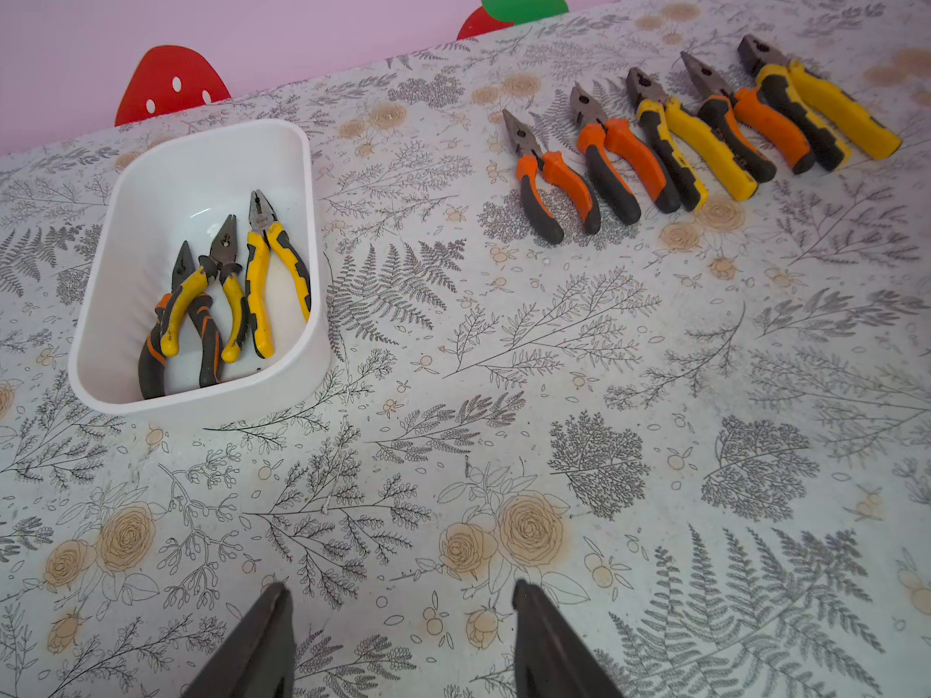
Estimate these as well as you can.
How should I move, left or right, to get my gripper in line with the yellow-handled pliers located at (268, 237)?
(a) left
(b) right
(a) left
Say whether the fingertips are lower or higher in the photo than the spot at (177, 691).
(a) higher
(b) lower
(a) higher
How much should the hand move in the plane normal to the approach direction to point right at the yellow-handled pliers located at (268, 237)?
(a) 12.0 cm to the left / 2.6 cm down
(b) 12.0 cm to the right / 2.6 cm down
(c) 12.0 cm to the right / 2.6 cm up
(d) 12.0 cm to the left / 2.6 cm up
(d) 12.0 cm to the left / 2.6 cm up
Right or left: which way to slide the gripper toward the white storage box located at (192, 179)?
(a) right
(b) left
(b) left
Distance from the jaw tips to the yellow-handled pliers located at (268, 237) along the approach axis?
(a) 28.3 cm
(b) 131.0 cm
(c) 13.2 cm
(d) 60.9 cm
(a) 28.3 cm
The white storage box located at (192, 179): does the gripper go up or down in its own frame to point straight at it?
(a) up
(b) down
(a) up
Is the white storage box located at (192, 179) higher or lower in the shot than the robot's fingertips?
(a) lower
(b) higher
(b) higher
